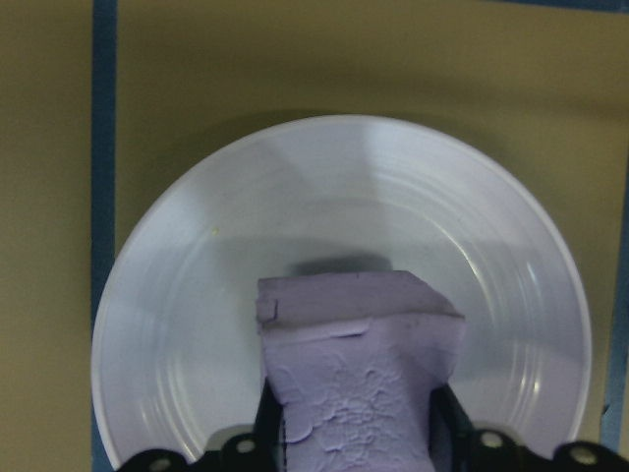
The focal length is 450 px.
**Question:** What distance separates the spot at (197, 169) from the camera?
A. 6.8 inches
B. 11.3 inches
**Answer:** A

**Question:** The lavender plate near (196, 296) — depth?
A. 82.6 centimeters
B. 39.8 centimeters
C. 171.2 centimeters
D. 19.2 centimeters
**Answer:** D

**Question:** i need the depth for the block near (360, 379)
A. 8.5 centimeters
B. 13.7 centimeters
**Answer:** B

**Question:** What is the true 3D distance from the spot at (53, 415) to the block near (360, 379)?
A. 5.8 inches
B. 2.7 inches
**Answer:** A

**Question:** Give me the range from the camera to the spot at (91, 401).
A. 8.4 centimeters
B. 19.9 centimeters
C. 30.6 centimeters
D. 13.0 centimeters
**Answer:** B

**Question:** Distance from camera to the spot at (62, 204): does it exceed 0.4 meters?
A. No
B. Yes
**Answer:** A

